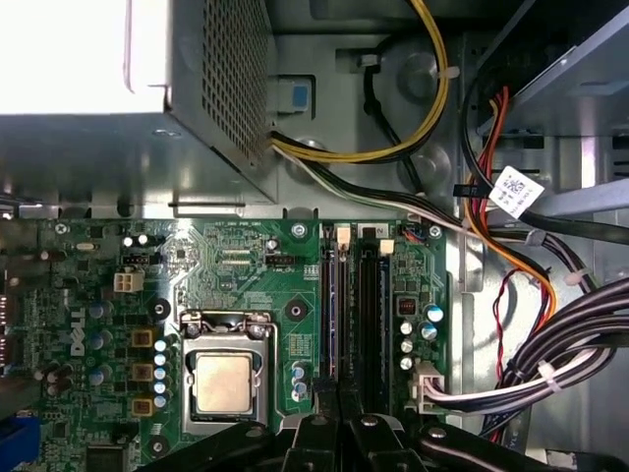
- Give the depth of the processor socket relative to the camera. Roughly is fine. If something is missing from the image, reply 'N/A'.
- About 20cm
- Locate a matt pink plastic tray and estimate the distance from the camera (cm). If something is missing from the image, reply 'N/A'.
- N/A
